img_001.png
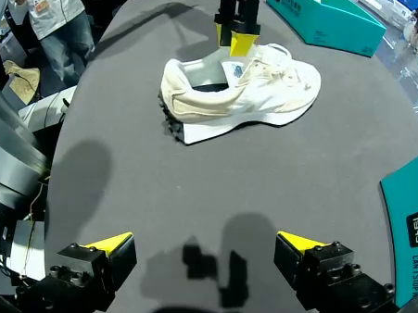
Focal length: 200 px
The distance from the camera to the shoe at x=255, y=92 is 26cm.
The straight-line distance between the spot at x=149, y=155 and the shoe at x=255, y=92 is 18cm.
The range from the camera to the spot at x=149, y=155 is 30cm.
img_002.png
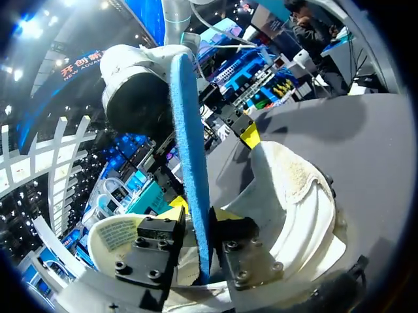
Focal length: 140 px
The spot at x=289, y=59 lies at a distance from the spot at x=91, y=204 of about 1039cm.
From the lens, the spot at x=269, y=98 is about 206cm away.
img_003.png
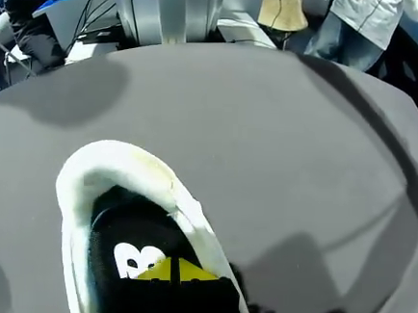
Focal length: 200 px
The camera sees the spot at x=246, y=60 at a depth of 29cm.
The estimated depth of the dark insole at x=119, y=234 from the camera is 10cm.
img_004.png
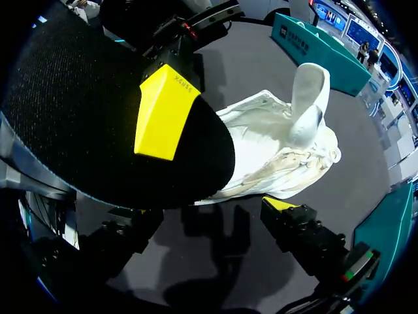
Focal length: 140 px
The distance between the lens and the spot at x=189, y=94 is 6cm.
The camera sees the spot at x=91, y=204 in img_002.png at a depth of 468cm.
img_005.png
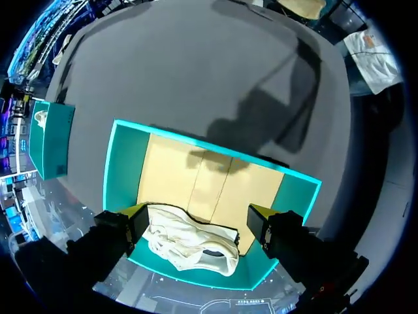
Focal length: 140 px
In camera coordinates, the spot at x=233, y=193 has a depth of 32cm.
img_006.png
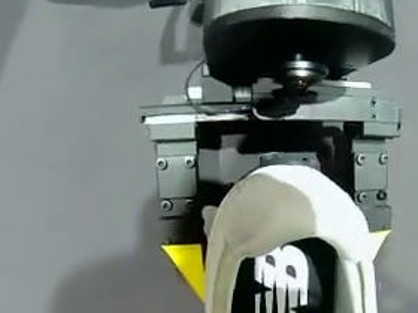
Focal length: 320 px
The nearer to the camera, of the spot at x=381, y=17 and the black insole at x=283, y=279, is the spot at x=381, y=17.
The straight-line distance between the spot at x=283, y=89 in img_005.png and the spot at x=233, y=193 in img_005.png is 31cm.
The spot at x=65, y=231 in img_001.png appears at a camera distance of 24cm.
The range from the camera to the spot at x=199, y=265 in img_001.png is 22cm.
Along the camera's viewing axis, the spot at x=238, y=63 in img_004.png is 32cm out.
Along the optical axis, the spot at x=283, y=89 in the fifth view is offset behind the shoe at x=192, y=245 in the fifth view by 6cm.
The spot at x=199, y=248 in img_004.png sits 16cm from the camera.
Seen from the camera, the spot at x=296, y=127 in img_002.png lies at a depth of 27cm.
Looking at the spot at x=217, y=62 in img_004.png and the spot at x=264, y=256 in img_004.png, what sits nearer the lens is the spot at x=264, y=256 in img_004.png.
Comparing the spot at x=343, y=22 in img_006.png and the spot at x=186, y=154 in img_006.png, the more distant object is the spot at x=186, y=154 in img_006.png.
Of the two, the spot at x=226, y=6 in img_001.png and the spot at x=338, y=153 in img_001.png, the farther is the spot at x=338, y=153 in img_001.png.
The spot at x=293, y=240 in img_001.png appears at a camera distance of 9cm.
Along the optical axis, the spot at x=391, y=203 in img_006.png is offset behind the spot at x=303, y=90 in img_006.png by 6cm.
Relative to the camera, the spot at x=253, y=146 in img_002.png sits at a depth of 12cm.
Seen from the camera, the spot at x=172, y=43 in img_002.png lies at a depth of 42cm.
